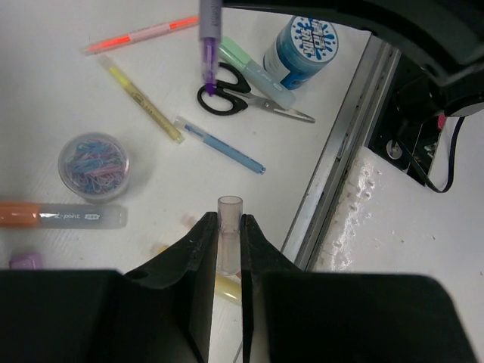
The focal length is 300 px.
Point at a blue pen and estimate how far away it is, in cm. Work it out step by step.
Location: (223, 145)
Opposite edges: (175, 120), (265, 171)
Span in the image = sqrt((265 - 175)^2 + (171 - 120)^2) = 103 px
Real span ≈ 11.9 cm
Depth = focal length * real span / span in the image = 300 * 11.9 / 103 = 34.7 cm
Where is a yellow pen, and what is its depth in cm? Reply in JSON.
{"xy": [144, 102], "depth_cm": 31.5}
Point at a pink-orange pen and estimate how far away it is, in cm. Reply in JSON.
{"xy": [144, 34], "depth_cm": 32.5}
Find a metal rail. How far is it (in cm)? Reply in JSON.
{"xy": [340, 151], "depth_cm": 40.1}
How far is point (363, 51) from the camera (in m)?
0.43
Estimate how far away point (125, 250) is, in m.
0.30
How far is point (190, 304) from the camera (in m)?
0.07
